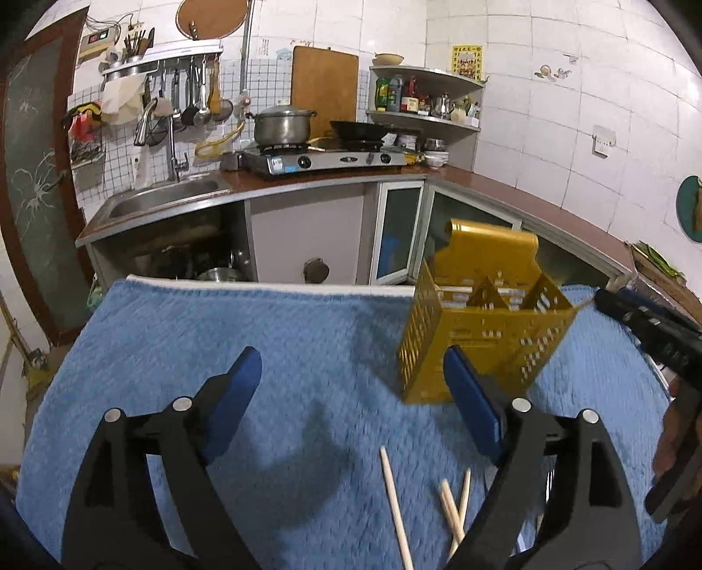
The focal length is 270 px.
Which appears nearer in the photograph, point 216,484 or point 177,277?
point 216,484

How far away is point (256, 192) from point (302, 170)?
0.217m

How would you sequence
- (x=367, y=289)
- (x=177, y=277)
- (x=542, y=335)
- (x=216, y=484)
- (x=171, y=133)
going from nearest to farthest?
1. (x=216, y=484)
2. (x=542, y=335)
3. (x=367, y=289)
4. (x=171, y=133)
5. (x=177, y=277)

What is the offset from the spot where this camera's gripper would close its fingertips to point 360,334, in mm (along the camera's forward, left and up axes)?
(199, -12, -33)

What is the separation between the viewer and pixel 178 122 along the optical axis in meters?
0.869

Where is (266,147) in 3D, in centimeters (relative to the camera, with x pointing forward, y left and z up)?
(100.8, 35.4, 55.4)

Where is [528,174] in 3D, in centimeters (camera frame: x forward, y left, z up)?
(129.1, -106.9, 63.3)

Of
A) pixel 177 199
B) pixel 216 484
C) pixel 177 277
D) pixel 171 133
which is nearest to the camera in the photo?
pixel 216 484

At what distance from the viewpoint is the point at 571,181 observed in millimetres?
1072

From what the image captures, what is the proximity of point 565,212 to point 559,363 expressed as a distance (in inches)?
49.71

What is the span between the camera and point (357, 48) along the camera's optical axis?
48.03 inches

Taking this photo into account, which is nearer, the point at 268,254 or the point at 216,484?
the point at 216,484

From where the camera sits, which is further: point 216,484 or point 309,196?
point 309,196

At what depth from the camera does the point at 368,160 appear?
1.118 m

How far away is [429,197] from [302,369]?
1.237 metres

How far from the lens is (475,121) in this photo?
4.563 feet

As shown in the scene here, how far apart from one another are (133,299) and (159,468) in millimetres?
279

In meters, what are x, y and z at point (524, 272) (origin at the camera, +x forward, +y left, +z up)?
(0.247, -0.186, 0.008)

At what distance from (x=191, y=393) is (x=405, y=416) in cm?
22.0

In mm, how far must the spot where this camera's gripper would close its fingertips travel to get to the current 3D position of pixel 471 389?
65

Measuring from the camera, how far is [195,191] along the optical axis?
83.2 centimetres

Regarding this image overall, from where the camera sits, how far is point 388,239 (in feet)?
4.475

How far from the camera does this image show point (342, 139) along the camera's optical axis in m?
1.210

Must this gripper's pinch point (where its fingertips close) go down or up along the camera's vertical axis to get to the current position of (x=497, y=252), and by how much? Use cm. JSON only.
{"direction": "up", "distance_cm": 6.1}

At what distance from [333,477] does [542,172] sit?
1.726 meters

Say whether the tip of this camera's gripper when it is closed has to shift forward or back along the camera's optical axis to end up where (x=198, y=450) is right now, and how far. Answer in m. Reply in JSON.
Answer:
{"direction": "back", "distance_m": 0.075}

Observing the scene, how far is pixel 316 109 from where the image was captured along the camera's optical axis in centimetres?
129.8
